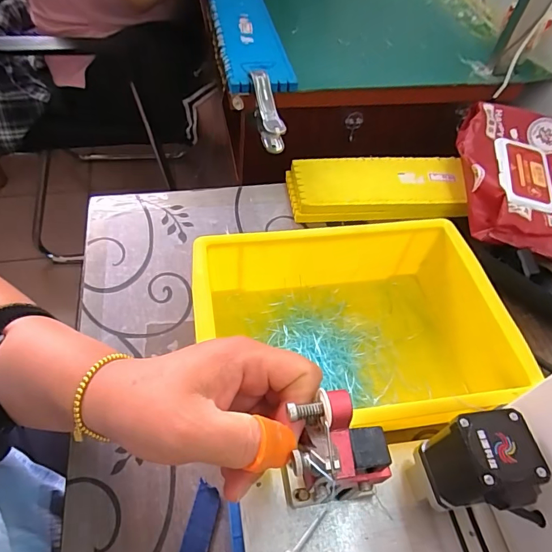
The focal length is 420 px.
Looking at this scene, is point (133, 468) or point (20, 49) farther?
point (20, 49)

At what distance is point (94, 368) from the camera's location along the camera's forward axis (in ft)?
0.748

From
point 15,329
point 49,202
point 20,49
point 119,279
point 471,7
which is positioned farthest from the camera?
point 49,202

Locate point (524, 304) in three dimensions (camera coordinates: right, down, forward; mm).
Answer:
(249, 30, 436)

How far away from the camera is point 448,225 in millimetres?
402

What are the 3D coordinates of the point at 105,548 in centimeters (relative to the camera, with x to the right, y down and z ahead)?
(-11.9, 19.0, 27.7)

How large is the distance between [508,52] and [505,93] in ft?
0.164

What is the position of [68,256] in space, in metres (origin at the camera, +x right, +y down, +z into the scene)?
(-0.678, -0.060, 1.335)

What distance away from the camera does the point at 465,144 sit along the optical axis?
19.34 inches

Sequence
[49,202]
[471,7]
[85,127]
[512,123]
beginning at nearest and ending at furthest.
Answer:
[512,123] → [471,7] → [85,127] → [49,202]

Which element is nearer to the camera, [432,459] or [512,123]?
[432,459]

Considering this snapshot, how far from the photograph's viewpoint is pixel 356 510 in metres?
0.288

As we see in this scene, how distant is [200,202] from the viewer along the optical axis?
0.508 metres

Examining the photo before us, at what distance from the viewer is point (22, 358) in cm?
24.6

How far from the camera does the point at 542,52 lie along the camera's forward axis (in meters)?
0.642

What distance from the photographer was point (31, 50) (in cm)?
88.6

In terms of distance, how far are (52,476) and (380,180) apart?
473mm

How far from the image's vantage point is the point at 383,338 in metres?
0.398

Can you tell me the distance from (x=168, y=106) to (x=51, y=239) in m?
0.685

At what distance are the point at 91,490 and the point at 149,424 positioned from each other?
0.158 m

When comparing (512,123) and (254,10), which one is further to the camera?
(254,10)

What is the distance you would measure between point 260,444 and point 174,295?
25.7 centimetres

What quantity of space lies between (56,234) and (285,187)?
117.7 centimetres
